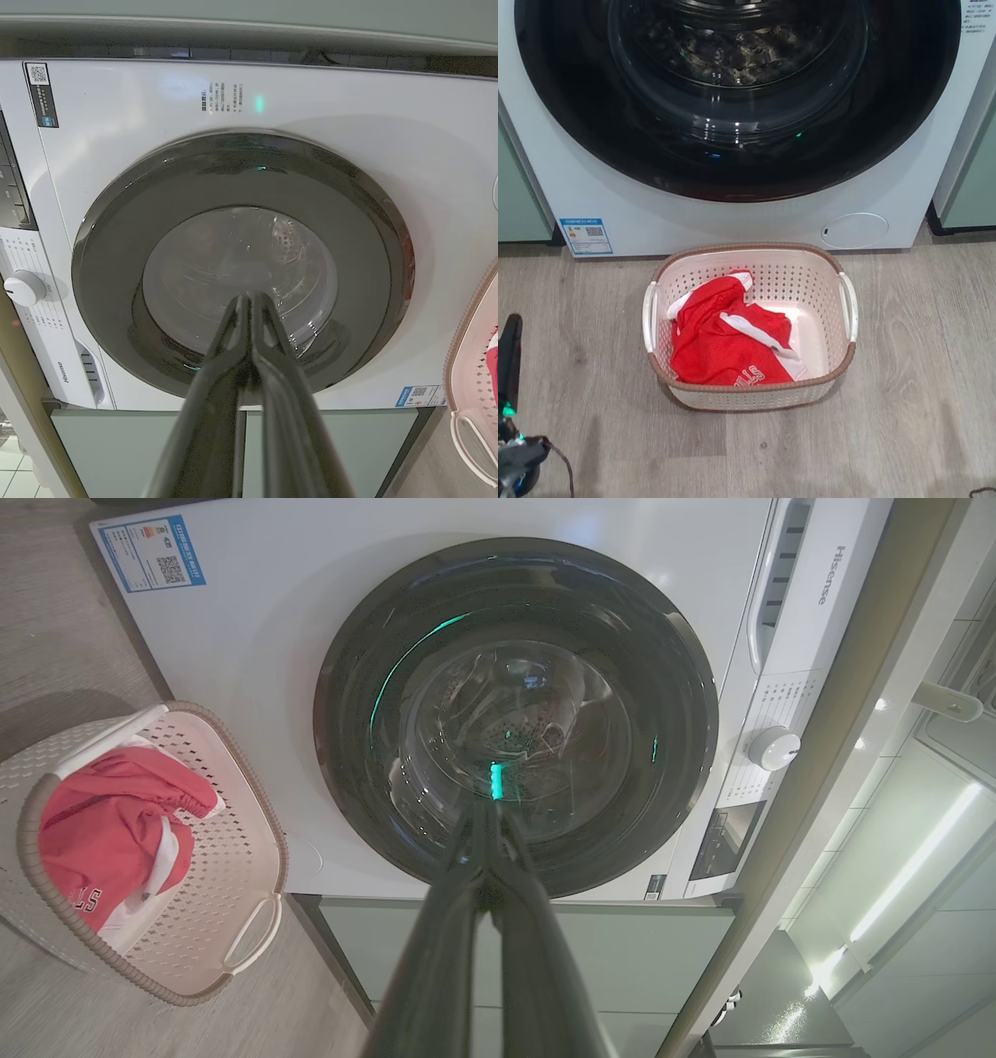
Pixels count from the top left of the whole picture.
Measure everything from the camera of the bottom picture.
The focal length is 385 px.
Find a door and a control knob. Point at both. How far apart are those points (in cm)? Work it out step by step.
Door: pixel (513, 716), depth ≈ 51.1 cm
Control knob: pixel (773, 749), depth ≈ 46.5 cm
Offset in the image plane ≈ 32.2 cm
Depth offset = 51.1 − 46.5 = 4.6 cm
Distance = √(offset in the image plane² + depth offset²) = √(32.2² + 4.6²) = 32.5 cm
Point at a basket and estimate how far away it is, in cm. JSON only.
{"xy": [248, 848], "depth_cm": 54.2}
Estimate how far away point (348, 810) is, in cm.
53.5
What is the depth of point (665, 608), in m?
0.370
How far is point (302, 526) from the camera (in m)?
0.385
